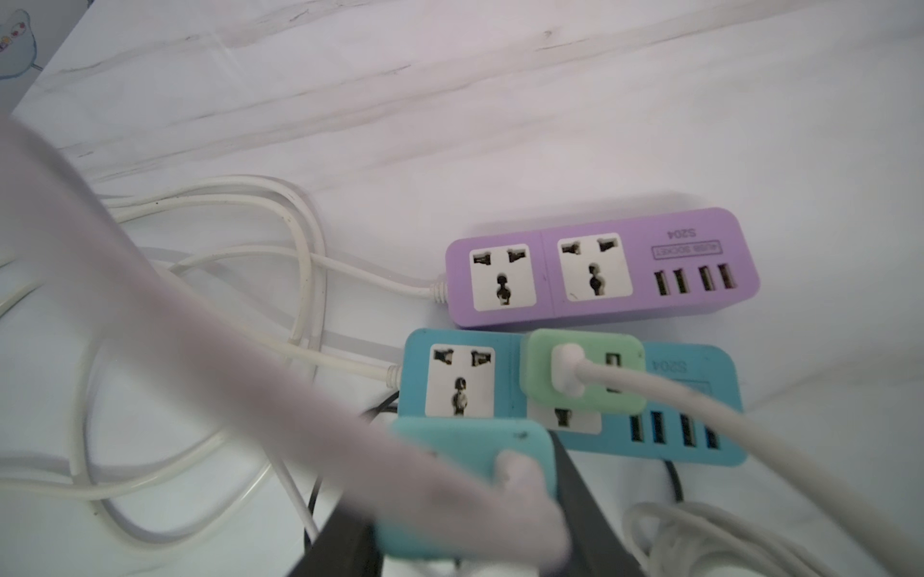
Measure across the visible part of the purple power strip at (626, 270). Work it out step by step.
True span ≈ 15.6 cm
Edges: (448, 292), (750, 255)
Span in pixels = √((750 − 448)² + (292 − 255)²) = 304 px
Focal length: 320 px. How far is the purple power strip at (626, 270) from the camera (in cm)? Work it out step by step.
Depth = focal length × true span ÷ span in pixels = 320 × 15.6 ÷ 304 = 16.4 cm
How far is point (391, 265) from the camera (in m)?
0.219
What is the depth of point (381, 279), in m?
0.212
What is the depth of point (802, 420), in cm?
16.7
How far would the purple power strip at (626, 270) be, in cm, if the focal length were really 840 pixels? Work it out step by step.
Depth = focal length × true span ÷ span in pixels = 840 × 15.6 ÷ 304 = 43.1 cm
